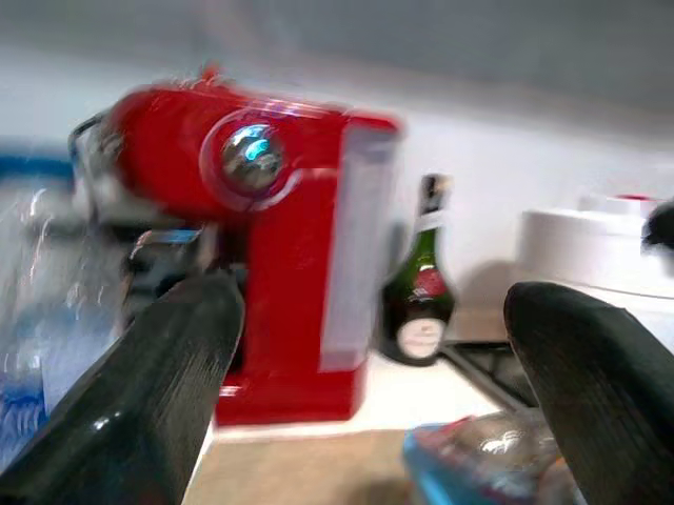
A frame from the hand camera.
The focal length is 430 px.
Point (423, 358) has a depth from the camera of 21 inches.
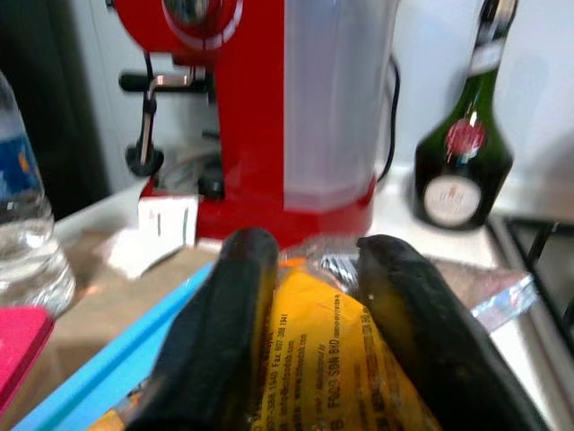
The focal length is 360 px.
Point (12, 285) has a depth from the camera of 10 inches.
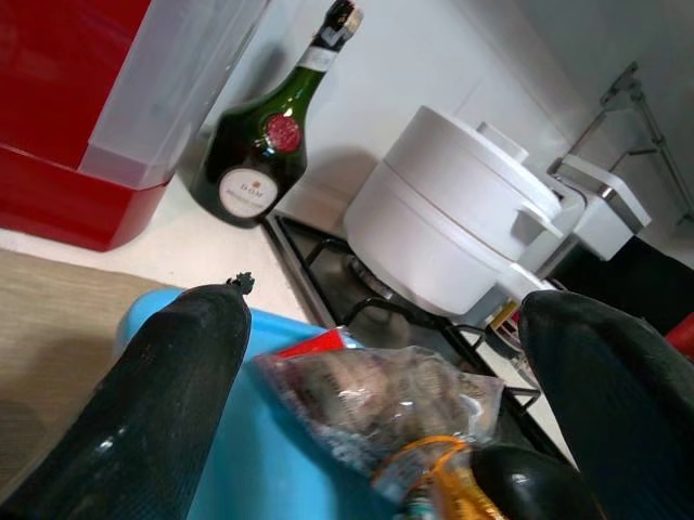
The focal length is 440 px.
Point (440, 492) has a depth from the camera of 5 inches.
